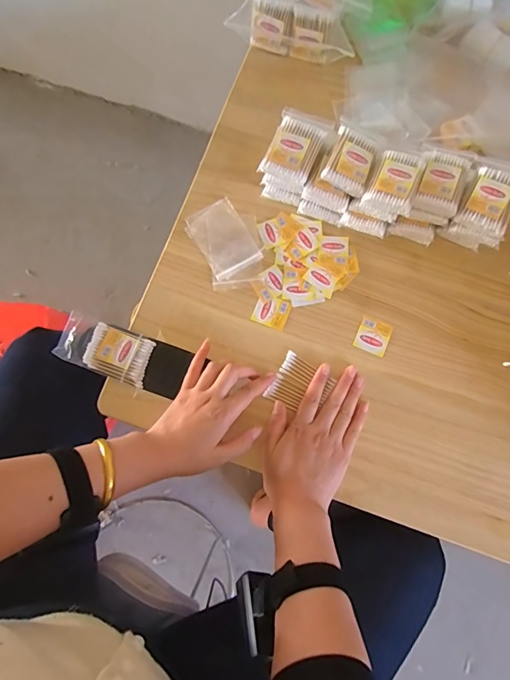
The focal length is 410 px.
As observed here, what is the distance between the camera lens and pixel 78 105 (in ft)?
3.886

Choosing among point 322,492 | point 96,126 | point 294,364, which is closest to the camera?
point 322,492

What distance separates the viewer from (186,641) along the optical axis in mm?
462

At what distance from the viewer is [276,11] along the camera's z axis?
552mm

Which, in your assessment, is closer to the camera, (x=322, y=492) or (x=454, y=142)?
(x=322, y=492)

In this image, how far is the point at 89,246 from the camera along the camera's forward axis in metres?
1.077

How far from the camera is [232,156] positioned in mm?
570

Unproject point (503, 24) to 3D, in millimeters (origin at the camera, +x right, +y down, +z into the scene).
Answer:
(348, -440, 572)

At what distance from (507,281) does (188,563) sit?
847mm

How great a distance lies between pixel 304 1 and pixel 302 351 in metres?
0.454

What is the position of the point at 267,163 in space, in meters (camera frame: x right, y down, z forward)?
(0.015, -0.215, 0.502)

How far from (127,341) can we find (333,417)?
0.267 meters

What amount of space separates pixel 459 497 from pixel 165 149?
1.049 metres

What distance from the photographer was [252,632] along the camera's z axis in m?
0.373

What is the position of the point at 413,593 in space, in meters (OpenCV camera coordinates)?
(0.189, 0.300, 0.490)

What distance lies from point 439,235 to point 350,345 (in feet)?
0.616

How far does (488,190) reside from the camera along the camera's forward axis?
48.2 cm

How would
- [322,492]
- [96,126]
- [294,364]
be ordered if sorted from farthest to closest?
[96,126] > [294,364] > [322,492]

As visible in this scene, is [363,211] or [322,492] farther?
[363,211]

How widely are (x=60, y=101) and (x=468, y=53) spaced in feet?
3.610

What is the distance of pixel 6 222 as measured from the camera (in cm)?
112.6

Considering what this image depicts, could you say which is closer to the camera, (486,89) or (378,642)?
(378,642)

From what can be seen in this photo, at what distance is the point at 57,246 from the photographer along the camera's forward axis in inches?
42.87
